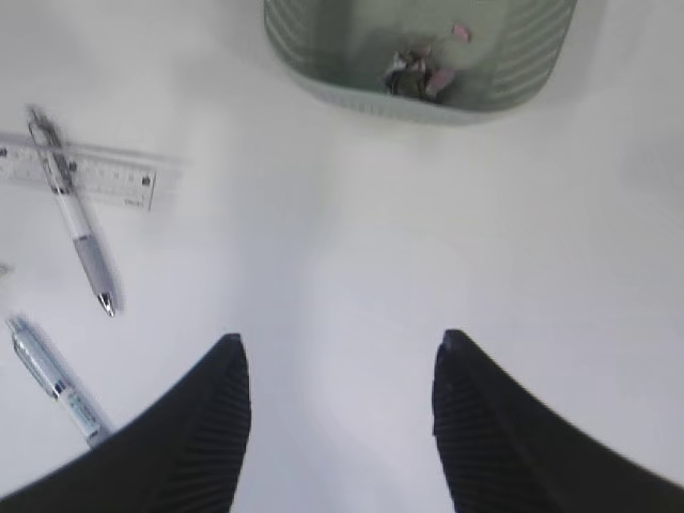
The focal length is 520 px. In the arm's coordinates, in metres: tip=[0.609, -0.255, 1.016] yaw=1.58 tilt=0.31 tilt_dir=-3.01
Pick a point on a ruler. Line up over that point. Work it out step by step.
Ruler: pixel (112, 181)
Spot straight below the gripper: (344, 234)
Gap right in the picture ≈ -0.153 m
Gap up in the picture ≈ 0.035 m
Picture right, in the arm's axes = (cos(yaw), sin(yaw)) = (cos(1.58), sin(1.58)) = (-0.009, 1.000)
Picture up, in the arm's axes = (-sin(yaw), cos(yaw)) = (-1.000, -0.009)
Move = gap right × picture right + gap up × picture up = -0.153 × (-0.009, 1.000) + 0.035 × (-1.000, -0.009) = (-0.034, -0.153) m
Target = tip + move = (0.609, -0.255) + (-0.034, -0.153) = (0.575, -0.408) m
Length of the move = √((-0.034)² + (-0.153)²) = 0.157 m
Lined up before the move (within 0.02 m)? 0.157 ≥ 0.02, so no
